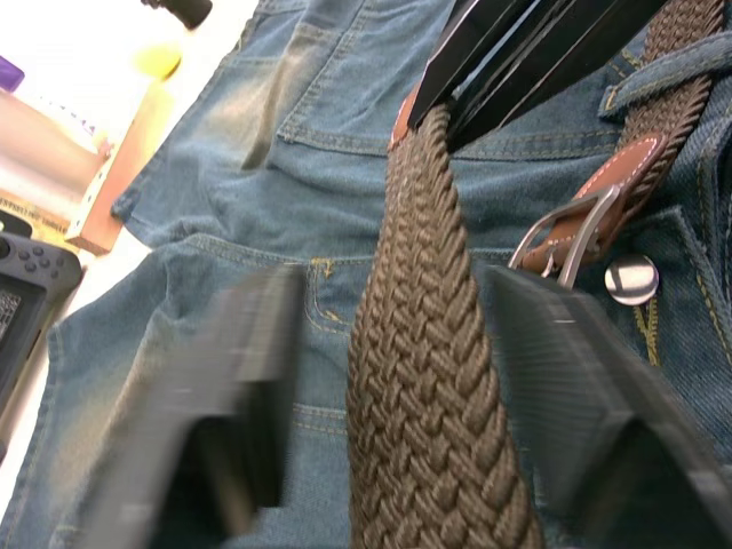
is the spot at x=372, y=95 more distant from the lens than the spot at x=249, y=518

yep

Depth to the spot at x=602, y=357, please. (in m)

0.062 m

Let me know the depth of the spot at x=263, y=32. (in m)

0.461 m

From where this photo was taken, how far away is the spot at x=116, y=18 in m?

0.591 m

